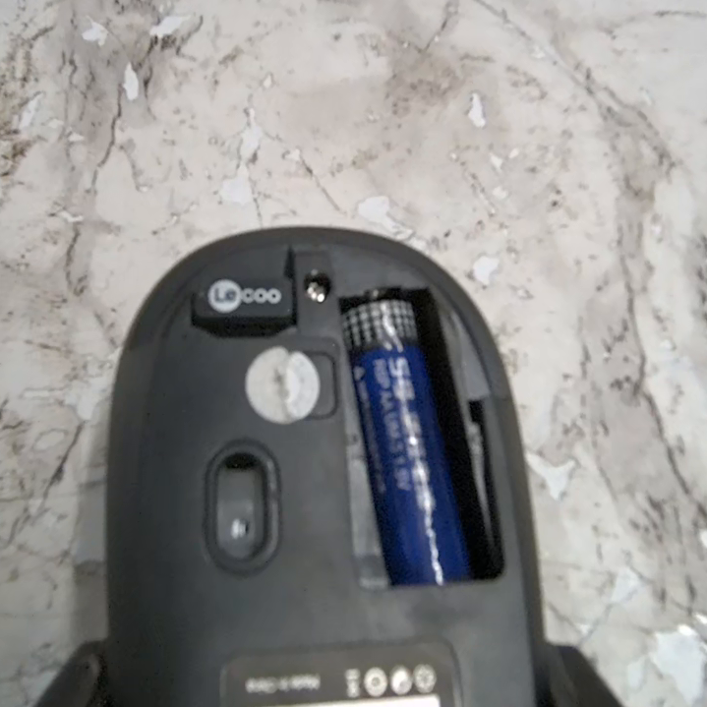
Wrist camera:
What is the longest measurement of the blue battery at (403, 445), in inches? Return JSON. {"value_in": 1.4}
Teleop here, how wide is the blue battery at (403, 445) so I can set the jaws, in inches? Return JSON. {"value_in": 0.4}
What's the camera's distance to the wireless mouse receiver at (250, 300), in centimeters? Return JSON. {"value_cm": 9.4}
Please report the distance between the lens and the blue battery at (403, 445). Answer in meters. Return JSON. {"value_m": 0.087}
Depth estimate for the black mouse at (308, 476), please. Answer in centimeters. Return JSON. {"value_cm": 8.4}
